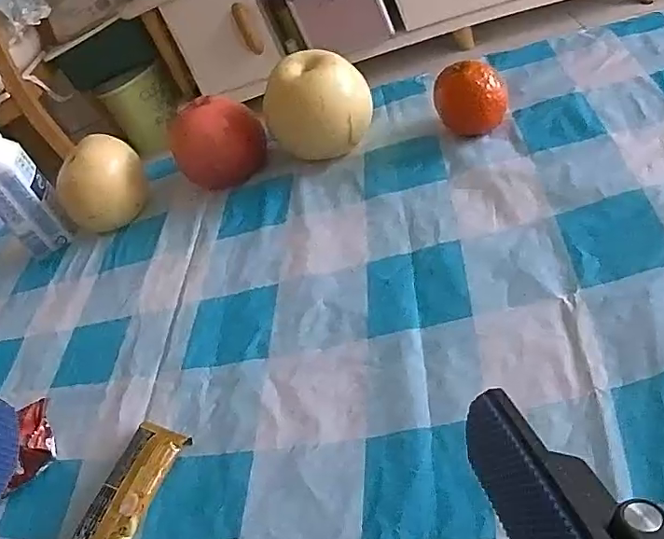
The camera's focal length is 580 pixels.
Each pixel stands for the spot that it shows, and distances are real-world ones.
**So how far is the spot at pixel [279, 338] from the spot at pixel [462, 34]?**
I get 48.4 in.

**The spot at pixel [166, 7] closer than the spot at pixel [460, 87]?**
no

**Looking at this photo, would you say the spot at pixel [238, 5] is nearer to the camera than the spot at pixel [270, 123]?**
no

